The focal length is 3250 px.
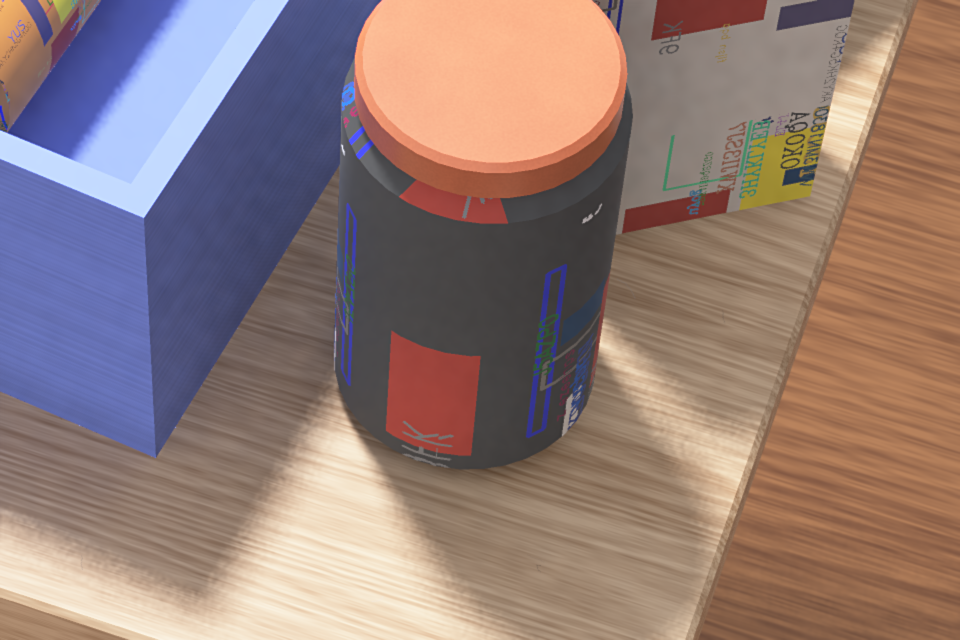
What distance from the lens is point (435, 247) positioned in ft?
2.895

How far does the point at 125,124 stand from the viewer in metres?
1.042

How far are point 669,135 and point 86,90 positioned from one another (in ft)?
0.636

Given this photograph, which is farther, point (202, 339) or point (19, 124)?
point (19, 124)

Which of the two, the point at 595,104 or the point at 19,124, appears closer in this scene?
the point at 595,104

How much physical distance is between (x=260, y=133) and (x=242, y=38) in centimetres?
4.2

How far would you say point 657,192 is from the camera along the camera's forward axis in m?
1.017

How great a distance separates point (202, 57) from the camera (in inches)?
41.71

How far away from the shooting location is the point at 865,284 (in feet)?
7.197

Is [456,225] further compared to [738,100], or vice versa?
[738,100]

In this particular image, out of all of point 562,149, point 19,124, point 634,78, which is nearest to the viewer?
point 562,149

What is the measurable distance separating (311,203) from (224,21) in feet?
0.263

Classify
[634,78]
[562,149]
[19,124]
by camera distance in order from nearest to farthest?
[562,149] → [634,78] → [19,124]

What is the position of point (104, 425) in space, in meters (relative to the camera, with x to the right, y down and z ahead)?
(-0.112, 0.032, 0.972)

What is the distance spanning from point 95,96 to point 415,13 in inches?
7.68

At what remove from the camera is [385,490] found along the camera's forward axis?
3.186 ft

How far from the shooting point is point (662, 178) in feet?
3.319

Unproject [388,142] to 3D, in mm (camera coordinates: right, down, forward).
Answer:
(-24, -47, 866)

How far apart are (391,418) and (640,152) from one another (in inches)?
4.58

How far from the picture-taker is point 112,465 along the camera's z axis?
97.1cm

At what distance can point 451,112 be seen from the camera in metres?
0.865

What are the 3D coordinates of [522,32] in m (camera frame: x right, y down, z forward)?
(0.012, -0.078, 0.883)

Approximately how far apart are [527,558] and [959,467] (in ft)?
3.906
